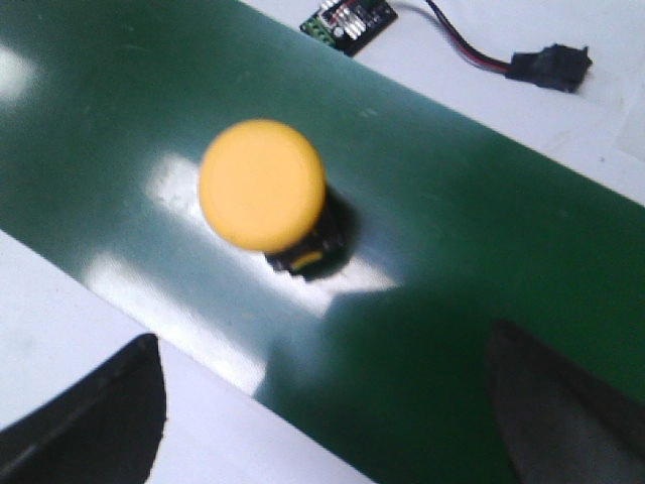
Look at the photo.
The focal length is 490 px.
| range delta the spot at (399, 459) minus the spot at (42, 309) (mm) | -100 |
